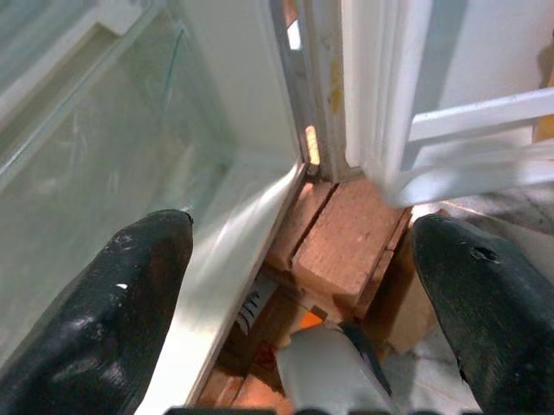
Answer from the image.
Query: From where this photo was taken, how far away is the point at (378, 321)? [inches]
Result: 19.9
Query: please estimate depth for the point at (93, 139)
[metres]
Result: 0.263
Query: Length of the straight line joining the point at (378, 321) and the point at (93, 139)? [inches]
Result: 17.0
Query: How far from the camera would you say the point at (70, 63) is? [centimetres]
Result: 21.7
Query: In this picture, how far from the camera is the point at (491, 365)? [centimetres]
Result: 6.8
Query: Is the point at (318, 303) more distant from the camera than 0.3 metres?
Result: Yes.
